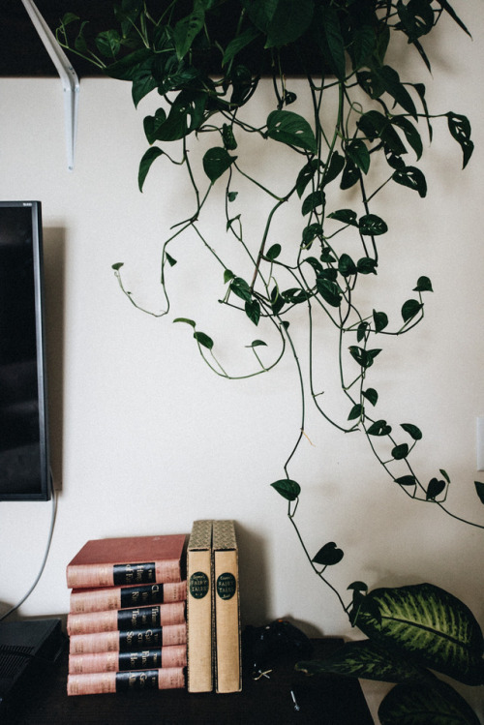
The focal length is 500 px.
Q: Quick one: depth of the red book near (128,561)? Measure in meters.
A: 0.755 m from the camera.
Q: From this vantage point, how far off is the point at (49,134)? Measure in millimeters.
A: 876 mm, roughly.
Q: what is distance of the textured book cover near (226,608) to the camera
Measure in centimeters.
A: I'd say 73.5 cm.
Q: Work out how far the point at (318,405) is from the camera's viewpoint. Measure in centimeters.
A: The camera is 88.4 cm from the point at (318,405).
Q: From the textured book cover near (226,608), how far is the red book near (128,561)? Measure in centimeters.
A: 16.2 cm or so.
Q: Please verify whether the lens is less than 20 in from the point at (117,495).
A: Nope.
